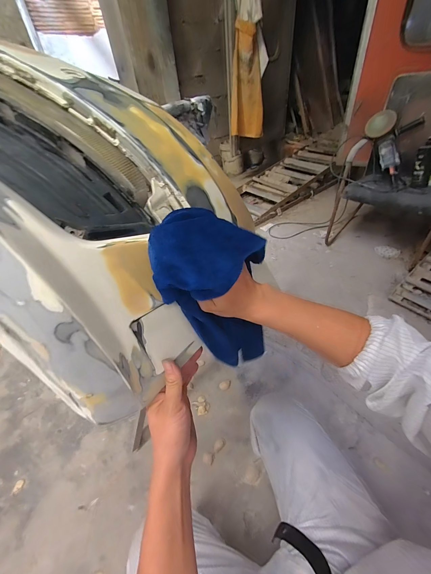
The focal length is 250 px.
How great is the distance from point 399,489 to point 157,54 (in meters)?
3.036

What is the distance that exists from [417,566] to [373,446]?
2.247 feet

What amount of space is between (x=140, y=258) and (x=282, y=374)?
3.110 ft

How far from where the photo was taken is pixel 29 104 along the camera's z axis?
0.294 metres

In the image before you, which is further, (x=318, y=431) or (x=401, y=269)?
(x=401, y=269)

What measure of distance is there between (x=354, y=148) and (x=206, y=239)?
159.1cm

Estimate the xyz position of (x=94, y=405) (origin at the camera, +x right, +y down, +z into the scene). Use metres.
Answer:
(-0.136, 0.133, 0.278)

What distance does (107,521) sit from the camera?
2.499 ft

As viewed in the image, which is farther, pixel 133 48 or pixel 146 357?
pixel 133 48

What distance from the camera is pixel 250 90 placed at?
2.082 m

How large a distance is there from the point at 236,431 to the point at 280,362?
1.071ft

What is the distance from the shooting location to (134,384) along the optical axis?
29.3 cm

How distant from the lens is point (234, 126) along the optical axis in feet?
7.263

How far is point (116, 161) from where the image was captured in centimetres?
30.4

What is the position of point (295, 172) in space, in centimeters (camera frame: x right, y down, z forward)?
(73.4, -104.8, 226.1)

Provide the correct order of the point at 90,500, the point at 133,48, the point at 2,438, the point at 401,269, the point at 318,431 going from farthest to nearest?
the point at 133,48 > the point at 401,269 > the point at 2,438 > the point at 90,500 > the point at 318,431

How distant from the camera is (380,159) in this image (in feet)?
4.757

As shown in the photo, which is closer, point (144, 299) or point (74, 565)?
point (144, 299)

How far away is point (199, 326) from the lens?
0.351m

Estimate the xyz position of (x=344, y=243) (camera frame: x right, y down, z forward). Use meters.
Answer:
(0.883, -0.301, 1.691)

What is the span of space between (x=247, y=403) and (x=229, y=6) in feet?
8.844

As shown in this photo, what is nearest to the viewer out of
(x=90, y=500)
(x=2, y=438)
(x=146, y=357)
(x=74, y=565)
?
(x=146, y=357)

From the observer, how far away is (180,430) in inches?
12.03
